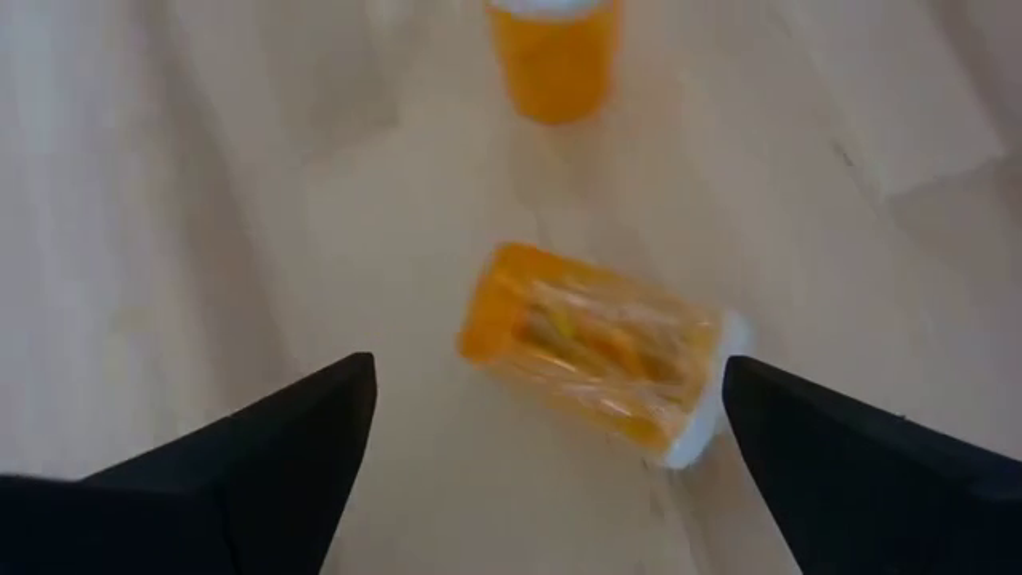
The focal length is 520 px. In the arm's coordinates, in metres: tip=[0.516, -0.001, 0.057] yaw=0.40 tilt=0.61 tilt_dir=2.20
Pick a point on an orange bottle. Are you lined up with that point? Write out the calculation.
Orange bottle: at (554, 34)
Going straight down, the gripper lands at: (576, 395)
Gap right in the picture ≈ 0.000 m
Gap up in the picture ≈ 0.086 m
Picture right, in the arm's axes = (cos(yaw), sin(yaw)) = (cos(0.40), sin(0.40)) = (0.921, 0.389)
Picture up, in the arm's axes = (-sin(yaw), cos(yaw)) = (-0.389, 0.921)
Move = gap right · picture right + gap up · picture up = 0.000 · (0.921, 0.389) + 0.086 · (-0.389, 0.921) = (-0.033, 0.079) m
Goal = tip + move = (0.516, -0.001) + (-0.033, 0.079) = (0.483, 0.078) m
Length of the move = √((-0.033)² + 0.079²) = 0.086 m
Lined up (within 0.02 m)? 0.086 ≥ 0.02, so no
